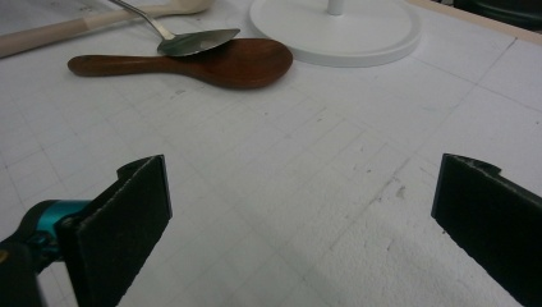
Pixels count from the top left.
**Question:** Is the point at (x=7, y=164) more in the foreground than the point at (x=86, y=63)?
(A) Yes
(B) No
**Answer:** (A) Yes

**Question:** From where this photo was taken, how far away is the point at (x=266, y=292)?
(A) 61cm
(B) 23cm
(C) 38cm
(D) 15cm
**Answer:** (D) 15cm

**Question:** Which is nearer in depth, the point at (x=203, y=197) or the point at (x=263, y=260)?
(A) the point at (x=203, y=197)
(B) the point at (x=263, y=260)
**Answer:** (B) the point at (x=263, y=260)

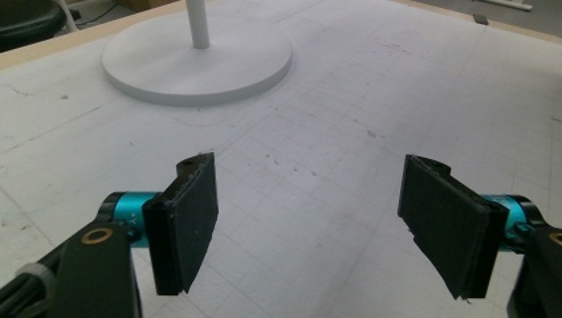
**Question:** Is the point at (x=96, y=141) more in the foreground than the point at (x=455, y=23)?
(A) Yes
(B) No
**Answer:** (A) Yes

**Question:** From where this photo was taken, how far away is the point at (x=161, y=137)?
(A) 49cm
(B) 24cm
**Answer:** (B) 24cm

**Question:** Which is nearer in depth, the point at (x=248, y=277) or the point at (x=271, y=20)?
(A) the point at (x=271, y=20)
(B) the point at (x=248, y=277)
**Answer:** (B) the point at (x=248, y=277)

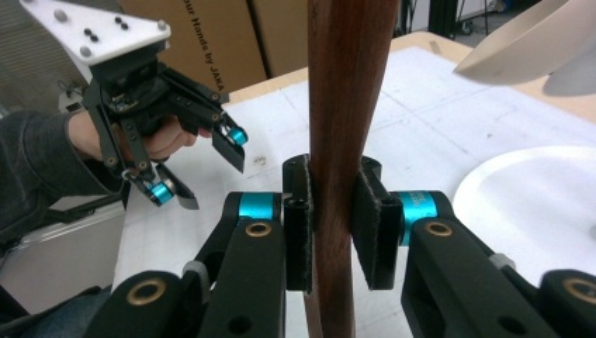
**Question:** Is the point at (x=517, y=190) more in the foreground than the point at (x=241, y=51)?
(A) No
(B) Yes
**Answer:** (B) Yes

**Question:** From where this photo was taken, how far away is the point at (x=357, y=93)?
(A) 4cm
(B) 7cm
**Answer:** (B) 7cm

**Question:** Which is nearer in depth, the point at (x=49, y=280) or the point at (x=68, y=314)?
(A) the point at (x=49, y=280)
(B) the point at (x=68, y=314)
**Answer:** (B) the point at (x=68, y=314)

